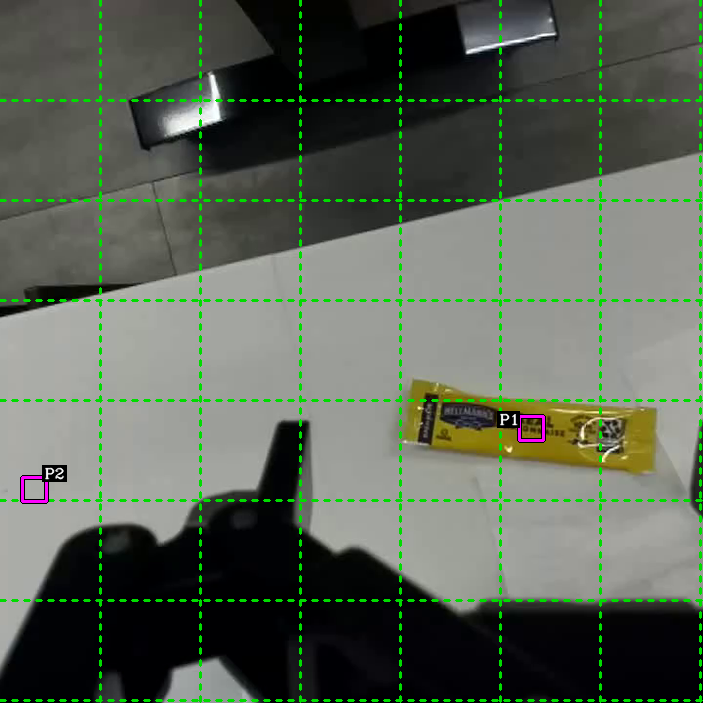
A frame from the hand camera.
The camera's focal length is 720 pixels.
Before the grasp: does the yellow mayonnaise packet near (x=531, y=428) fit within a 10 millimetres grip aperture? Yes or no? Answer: No.
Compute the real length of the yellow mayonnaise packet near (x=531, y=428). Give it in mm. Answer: About 109 millimetres.
